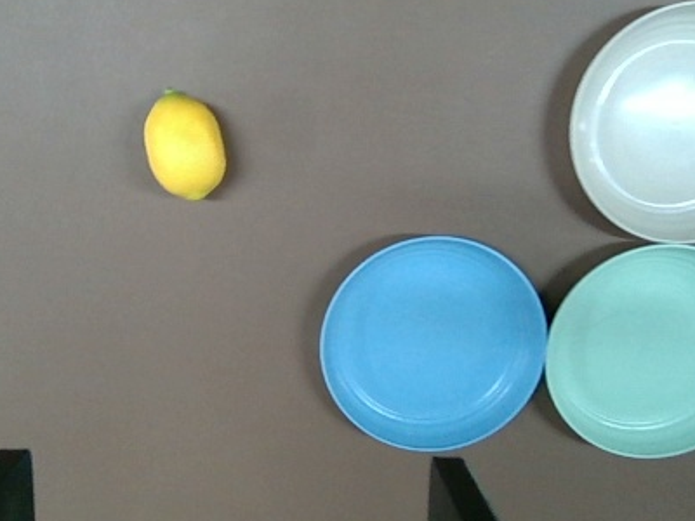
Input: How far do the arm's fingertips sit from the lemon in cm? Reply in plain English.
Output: Close to 39.3 cm.
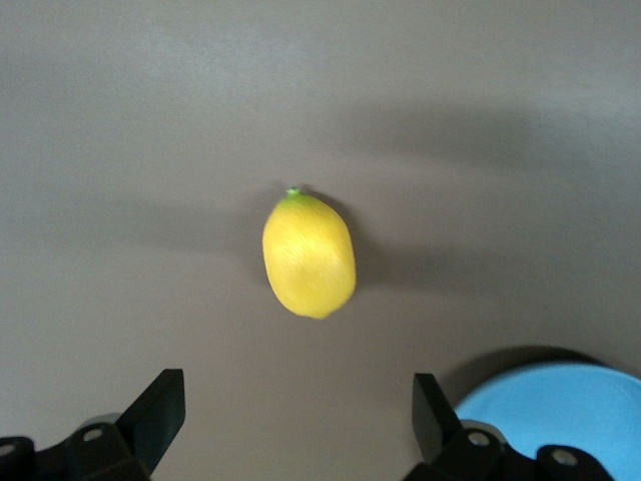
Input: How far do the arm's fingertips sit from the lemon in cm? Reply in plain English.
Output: Close to 10.3 cm.
